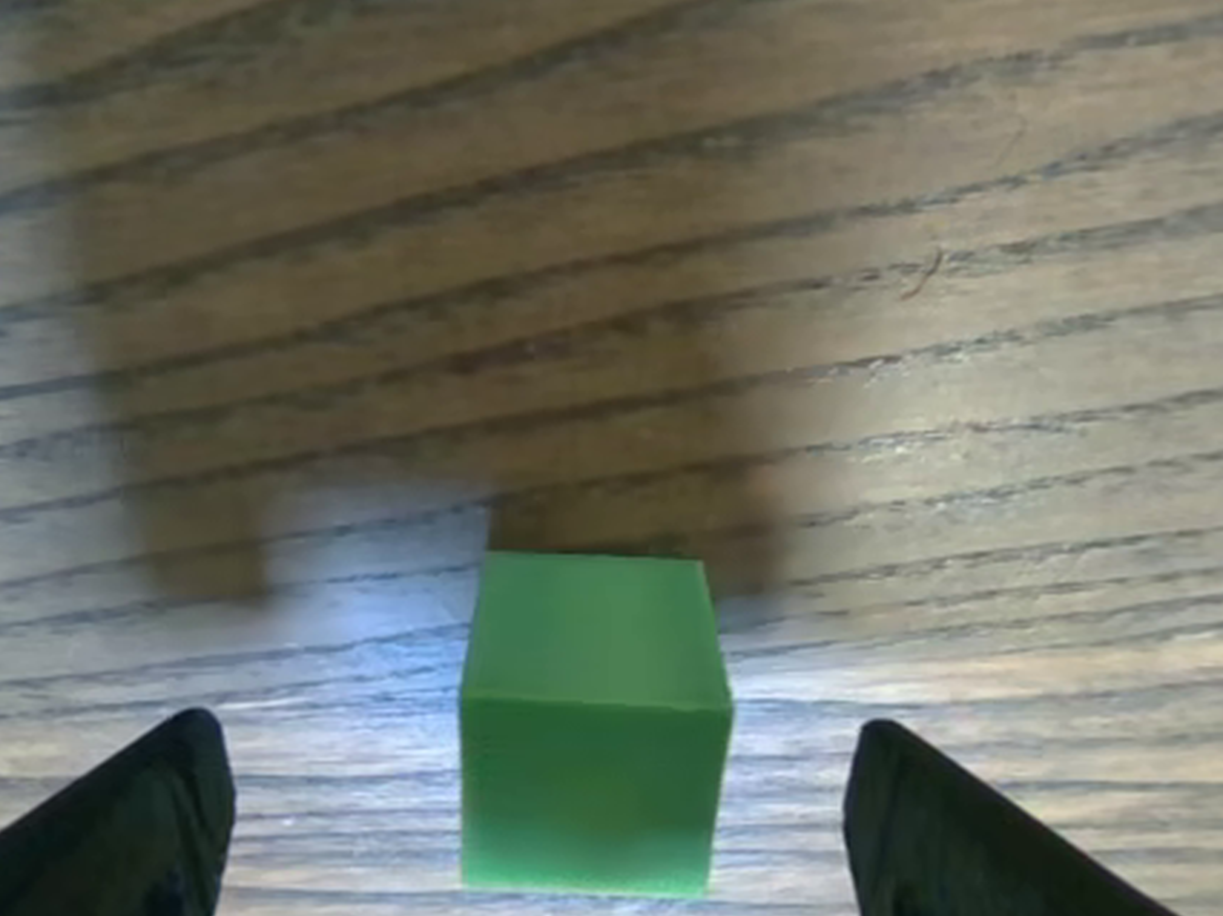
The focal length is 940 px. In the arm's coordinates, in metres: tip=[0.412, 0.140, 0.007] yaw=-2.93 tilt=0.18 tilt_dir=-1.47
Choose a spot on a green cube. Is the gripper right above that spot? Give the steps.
Green cube: pixel (595, 719)
Where the gripper would land: (541, 754)
Error right in the picture ≈ 0.005 m
Error up in the picture ≈ 0.009 m
Picture right, in the arm's axes = (cos(yaw), sin(yaw)) = (cos(-2.93), sin(-2.93)) = (-0.978, -0.210)
Picture up, in the arm's axes = (-sin(yaw), cos(yaw)) = (0.210, -0.978)
Move = error right × picture right + error up × picture up = 0.005 × (-0.978, -0.210) + 0.009 × (0.210, -0.978) = (-0.003, -0.010) m
Goal = tip + move = (0.412, 0.140) + (-0.003, -0.010) = (0.409, 0.130) m
Length of the move = √((-0.003)² + (-0.010)²) = 0.010 m
Lined up (within 0.02 m)? 0.010 < 0.02, so yes
